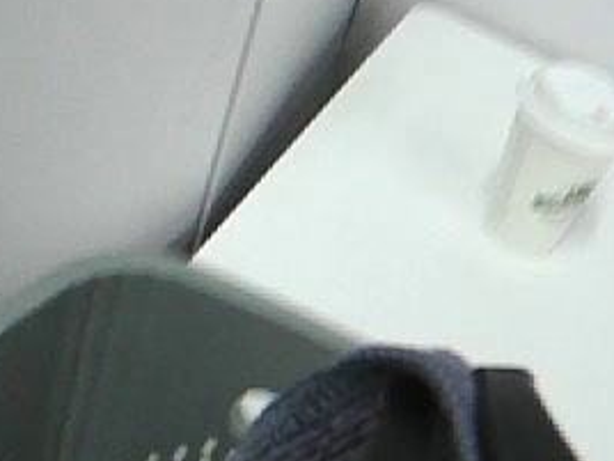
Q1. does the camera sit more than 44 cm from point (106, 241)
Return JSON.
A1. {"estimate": true}

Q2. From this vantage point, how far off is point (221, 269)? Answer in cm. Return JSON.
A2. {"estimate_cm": 73.5}

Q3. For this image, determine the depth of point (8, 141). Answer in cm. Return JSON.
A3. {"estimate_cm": 51.9}

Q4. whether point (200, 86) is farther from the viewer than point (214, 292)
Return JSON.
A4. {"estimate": true}

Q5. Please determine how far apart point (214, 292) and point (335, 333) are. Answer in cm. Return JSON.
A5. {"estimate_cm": 4.9}

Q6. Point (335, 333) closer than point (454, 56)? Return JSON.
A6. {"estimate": true}

